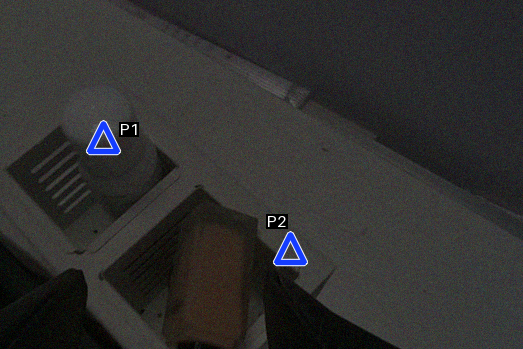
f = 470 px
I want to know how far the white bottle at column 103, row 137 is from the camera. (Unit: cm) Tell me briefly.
Around 22cm.
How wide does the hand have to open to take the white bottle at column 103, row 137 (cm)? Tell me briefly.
I'd put it at 4cm.
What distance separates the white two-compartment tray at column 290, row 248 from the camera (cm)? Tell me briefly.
Depth: 25cm.
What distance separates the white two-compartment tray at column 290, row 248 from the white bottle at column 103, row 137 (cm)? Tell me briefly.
I'd say 11cm.
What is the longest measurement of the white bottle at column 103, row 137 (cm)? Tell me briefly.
Best guess, 6cm.
